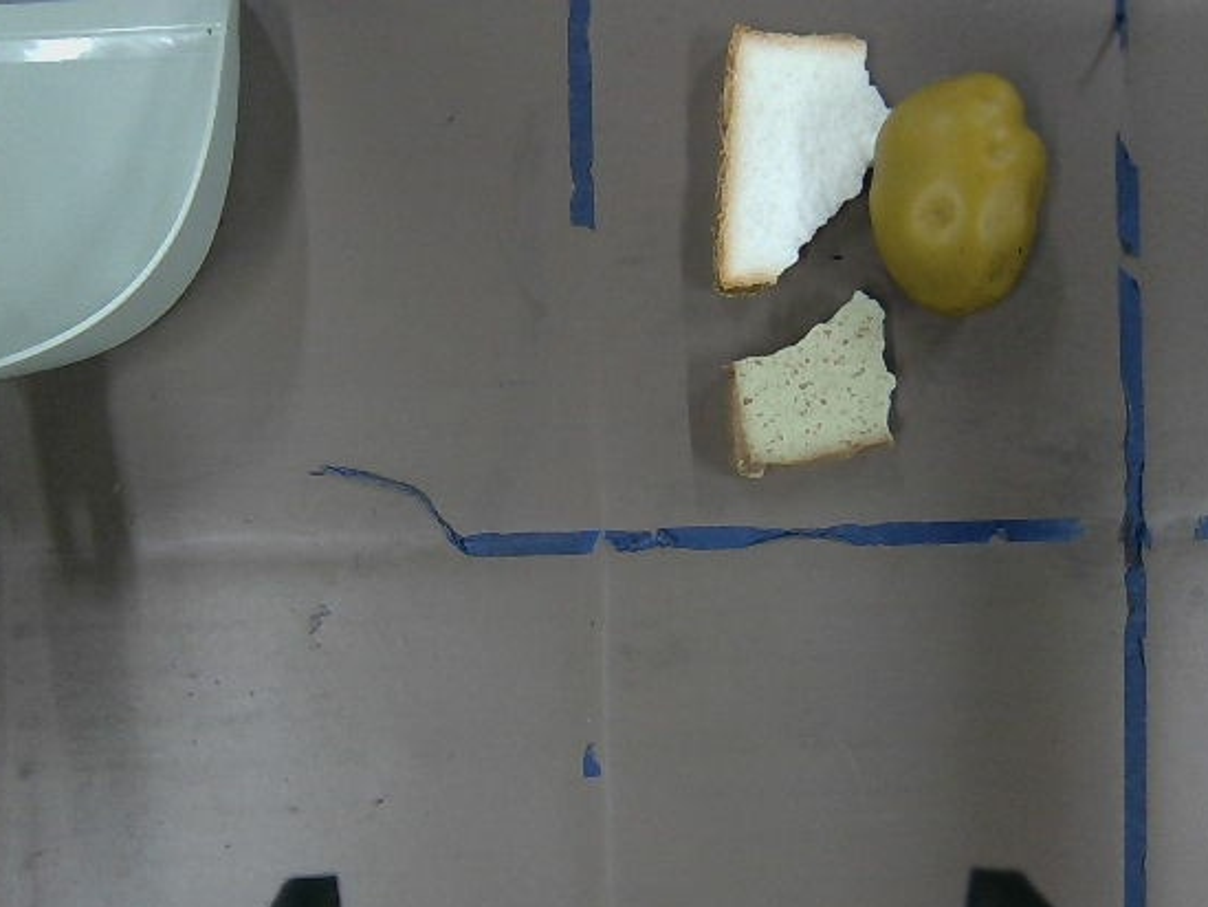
Q: Measure the potato at (958,194) for me, longest side. Give it in metres.
A: Best guess, 0.092 meters.
Q: Do you know how wide the potato at (958,194) is? Give it in metres.
A: Somewhere near 0.065 meters.
Q: Give the depth of the bread at (793,157) relative to the camera. Give it in metres.
A: Roughly 0.422 meters.
